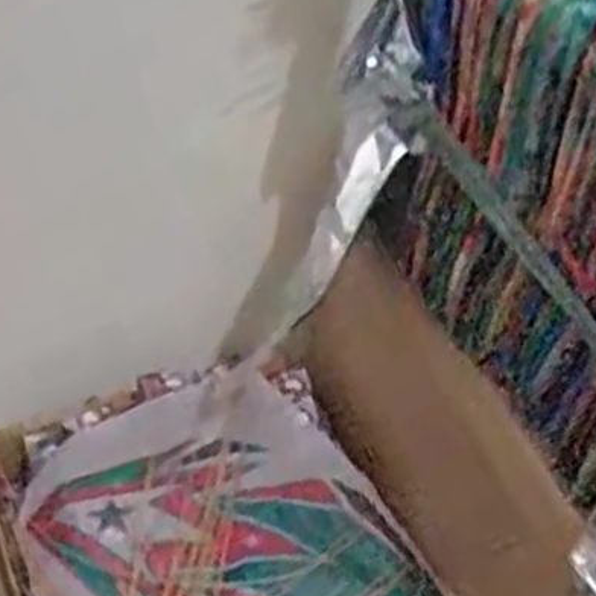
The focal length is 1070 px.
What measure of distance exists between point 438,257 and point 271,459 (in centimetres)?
33.8

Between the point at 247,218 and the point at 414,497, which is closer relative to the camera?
the point at 414,497

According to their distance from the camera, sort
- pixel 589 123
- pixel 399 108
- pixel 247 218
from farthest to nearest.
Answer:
pixel 247 218, pixel 399 108, pixel 589 123

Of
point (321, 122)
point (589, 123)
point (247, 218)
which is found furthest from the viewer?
point (247, 218)

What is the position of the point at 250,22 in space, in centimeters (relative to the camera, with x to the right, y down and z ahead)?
(-5.2, -28.8, 116.6)

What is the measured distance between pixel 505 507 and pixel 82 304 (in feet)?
2.219

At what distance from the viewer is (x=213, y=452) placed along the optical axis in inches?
49.37

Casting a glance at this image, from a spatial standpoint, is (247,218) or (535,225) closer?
(535,225)

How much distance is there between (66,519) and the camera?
47.44 inches

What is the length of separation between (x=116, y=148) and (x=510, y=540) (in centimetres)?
68.3

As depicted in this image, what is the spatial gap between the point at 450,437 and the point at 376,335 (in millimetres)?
136

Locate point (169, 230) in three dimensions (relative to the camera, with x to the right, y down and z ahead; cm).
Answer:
(-17.4, -9.0, 146.0)

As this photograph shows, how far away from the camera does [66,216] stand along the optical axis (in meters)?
1.412

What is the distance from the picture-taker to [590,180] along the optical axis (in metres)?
0.862

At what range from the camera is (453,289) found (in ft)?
3.447

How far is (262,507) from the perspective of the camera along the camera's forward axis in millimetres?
1200

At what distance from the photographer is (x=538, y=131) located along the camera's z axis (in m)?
0.905

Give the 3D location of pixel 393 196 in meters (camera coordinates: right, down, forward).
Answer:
(0.092, -0.097, 1.064)

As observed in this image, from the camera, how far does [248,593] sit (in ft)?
3.672

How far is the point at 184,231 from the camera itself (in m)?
1.456

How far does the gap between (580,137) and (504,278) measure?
0.168 metres

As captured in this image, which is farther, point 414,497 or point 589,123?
point 414,497

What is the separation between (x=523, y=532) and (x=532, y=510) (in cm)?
2.7
